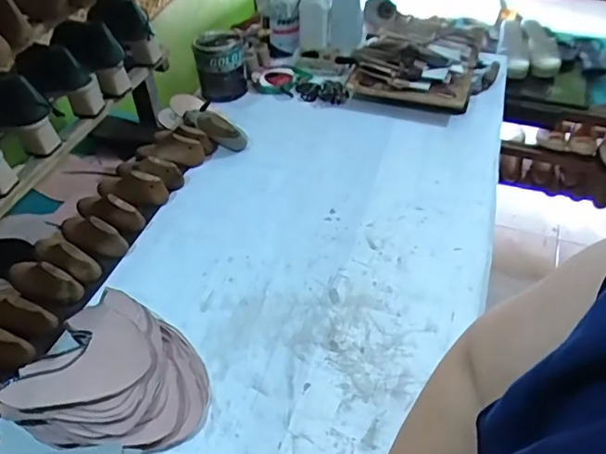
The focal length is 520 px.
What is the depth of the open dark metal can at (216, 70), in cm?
117.6
